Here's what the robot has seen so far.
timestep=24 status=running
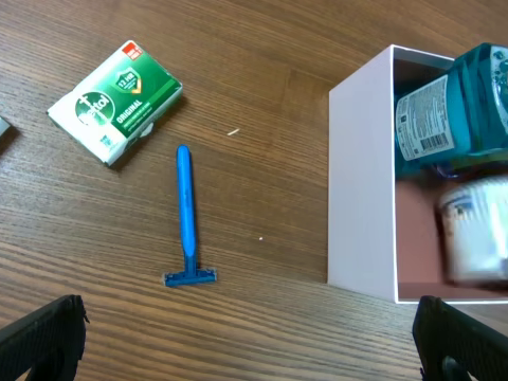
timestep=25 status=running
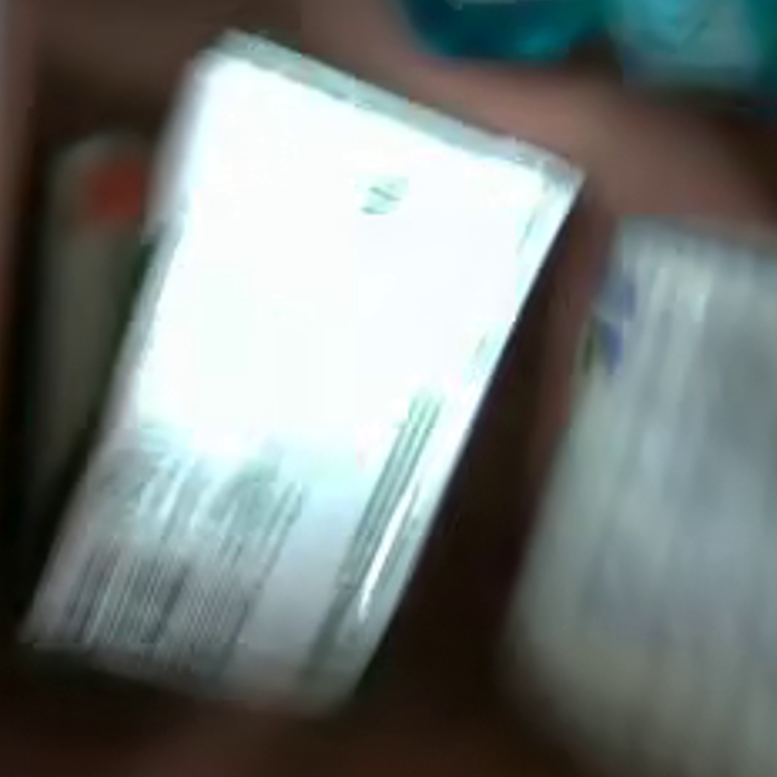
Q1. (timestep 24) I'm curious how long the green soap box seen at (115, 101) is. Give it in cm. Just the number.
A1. 9

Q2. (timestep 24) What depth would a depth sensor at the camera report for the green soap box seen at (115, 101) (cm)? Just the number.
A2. 26

